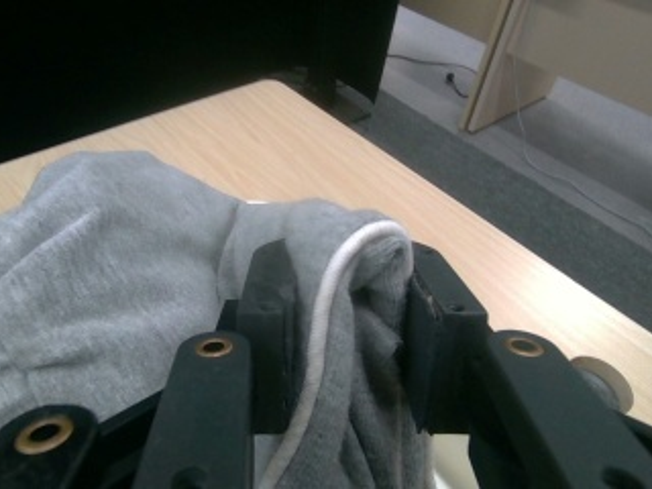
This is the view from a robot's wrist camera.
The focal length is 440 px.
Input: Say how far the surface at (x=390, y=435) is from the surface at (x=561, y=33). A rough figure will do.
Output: around 1.6 m
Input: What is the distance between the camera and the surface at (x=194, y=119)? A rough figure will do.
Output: around 0.6 m
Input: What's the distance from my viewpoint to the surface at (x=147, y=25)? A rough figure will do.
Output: around 0.9 m
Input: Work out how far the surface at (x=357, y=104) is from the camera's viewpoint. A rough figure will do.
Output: around 1.8 m
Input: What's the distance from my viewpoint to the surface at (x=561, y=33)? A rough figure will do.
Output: around 1.4 m
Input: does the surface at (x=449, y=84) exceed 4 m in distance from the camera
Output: no
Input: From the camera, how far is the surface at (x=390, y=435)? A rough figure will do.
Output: around 0.1 m
